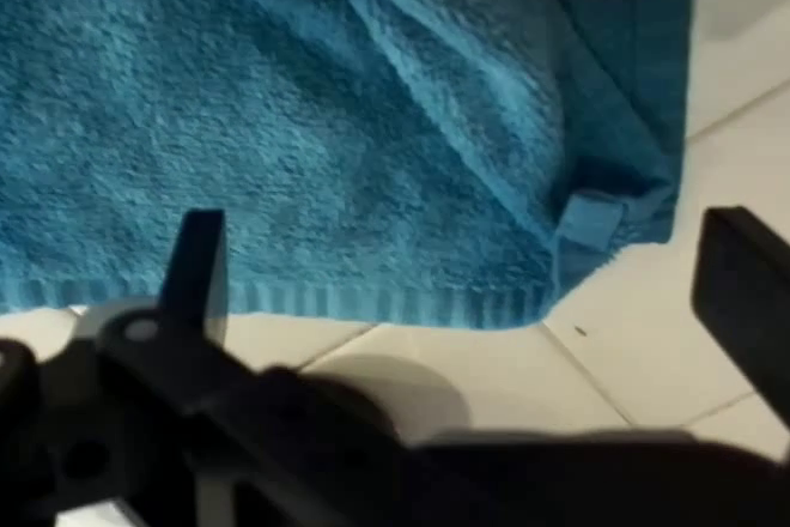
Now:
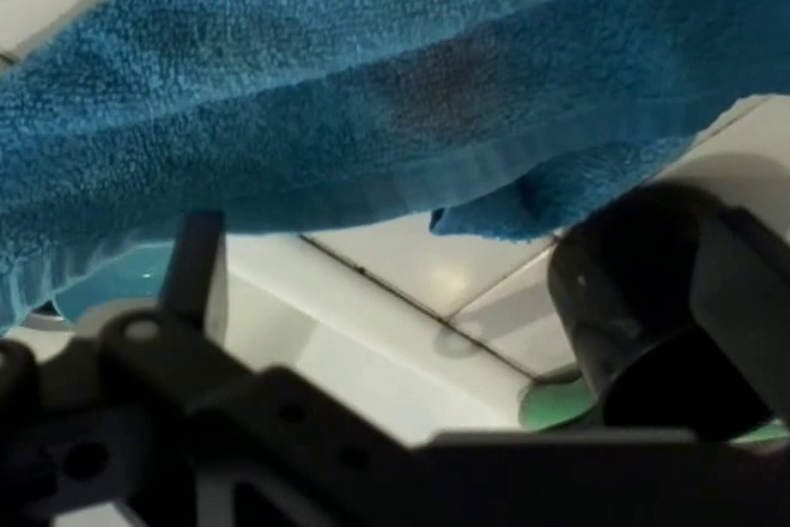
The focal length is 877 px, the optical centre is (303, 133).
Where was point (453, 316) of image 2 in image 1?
hidden
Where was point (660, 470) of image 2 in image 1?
on the gripper
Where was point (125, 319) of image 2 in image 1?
on the gripper
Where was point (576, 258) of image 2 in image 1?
hidden
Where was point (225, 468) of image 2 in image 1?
on the gripper
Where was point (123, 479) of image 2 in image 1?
on the gripper
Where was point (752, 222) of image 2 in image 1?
on the gripper
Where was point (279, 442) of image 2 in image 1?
on the gripper
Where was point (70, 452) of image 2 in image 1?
on the gripper
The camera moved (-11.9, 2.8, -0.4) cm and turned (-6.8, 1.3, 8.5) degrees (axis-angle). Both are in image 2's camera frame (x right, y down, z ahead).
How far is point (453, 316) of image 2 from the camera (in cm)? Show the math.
Same point in image 1: hidden, so can't triangulate
Depth ≈ 34.0 cm
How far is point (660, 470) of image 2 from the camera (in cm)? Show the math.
Same point in image 1: it moves with the camera, so can't triangulate
Depth ≈ 9.1 cm
